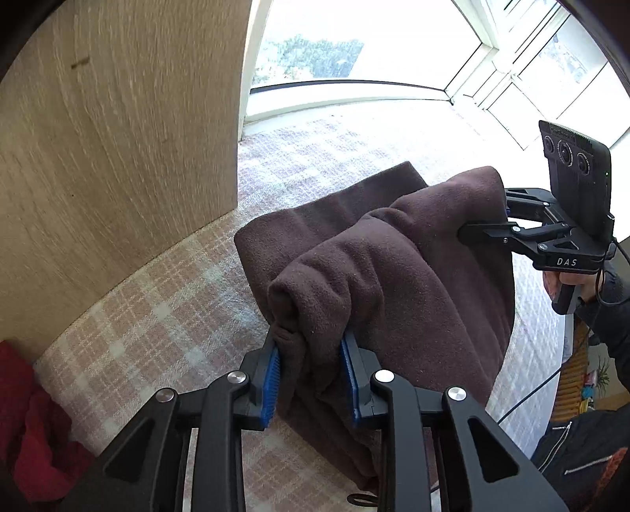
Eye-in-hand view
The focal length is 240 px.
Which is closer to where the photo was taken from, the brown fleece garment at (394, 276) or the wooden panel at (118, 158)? the wooden panel
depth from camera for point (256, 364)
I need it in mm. roughly 93 millimeters
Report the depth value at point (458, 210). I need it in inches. roughly 6.6 inches
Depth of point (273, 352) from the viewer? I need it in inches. roughly 4.1 inches
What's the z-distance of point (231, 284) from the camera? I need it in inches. roughly 6.6 inches
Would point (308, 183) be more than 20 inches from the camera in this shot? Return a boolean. false
